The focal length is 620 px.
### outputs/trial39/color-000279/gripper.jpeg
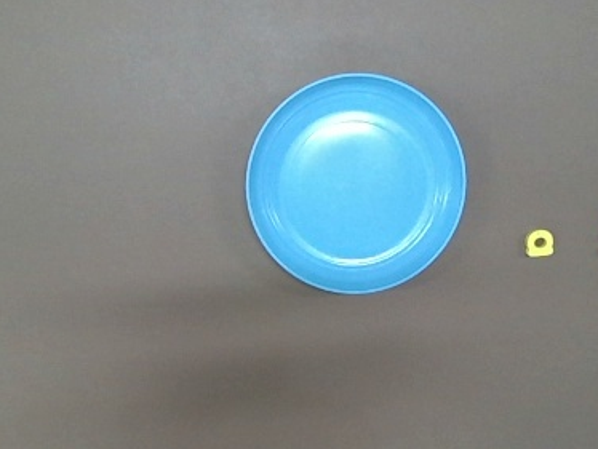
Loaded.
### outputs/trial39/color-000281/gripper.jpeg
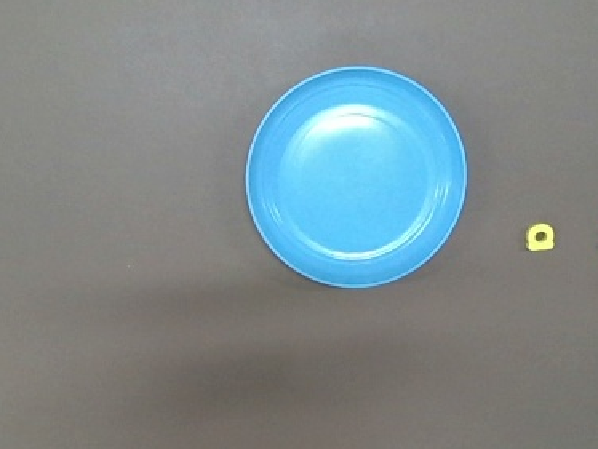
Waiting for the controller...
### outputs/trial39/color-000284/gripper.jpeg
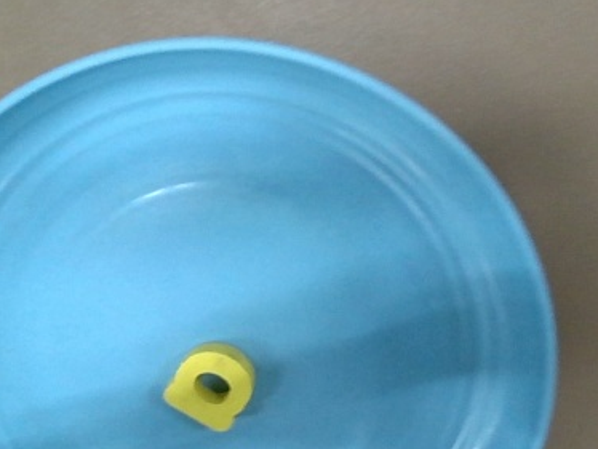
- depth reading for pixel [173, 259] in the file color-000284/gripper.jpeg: 187 millimeters
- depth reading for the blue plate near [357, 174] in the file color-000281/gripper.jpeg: 572 millimeters
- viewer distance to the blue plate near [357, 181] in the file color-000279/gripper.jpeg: 573 millimeters
